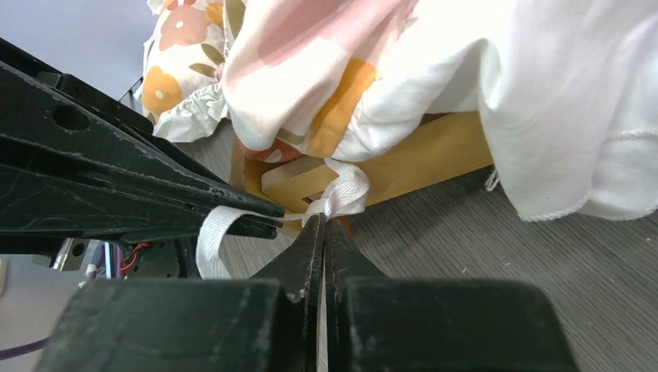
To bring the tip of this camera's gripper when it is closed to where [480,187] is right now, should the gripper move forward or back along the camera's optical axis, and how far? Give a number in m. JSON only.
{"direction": "forward", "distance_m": 0.061}

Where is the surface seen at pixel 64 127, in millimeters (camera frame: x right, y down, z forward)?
(-83, -19, 104)

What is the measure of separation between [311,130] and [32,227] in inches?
3.54

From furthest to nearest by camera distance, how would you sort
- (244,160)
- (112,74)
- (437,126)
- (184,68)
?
(112,74), (184,68), (244,160), (437,126)

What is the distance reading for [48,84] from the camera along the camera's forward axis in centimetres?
12.6

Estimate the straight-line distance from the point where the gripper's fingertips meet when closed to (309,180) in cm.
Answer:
2.3

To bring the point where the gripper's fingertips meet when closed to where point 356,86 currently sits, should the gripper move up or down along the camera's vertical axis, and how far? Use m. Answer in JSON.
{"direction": "up", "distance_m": 0.046}

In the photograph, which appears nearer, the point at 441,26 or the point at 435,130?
the point at 441,26

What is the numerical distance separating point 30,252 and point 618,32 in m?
0.209

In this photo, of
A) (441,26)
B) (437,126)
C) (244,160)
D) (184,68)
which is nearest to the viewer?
(441,26)

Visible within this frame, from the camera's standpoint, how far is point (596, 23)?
0.235ft

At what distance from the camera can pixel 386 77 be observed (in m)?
0.086

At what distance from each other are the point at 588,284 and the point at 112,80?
664 mm

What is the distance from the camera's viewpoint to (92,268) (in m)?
0.393

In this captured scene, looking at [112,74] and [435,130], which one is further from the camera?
[112,74]

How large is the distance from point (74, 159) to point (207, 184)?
42mm

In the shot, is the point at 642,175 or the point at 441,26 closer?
the point at 441,26

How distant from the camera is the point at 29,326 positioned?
1.393 feet

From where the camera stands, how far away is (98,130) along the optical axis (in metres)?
0.109

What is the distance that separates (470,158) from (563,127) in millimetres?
78

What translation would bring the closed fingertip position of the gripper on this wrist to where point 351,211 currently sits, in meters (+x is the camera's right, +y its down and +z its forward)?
(0.012, -0.006, -0.001)

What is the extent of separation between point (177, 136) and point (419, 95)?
0.343 m

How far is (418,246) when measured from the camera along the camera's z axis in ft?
0.708

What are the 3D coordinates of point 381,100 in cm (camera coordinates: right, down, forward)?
(1.3, -2.3, 8.8)

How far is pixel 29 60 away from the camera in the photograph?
0.124 metres

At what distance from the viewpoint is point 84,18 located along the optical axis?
479mm

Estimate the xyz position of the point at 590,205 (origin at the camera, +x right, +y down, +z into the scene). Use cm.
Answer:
(8.5, 0.6, 10.8)
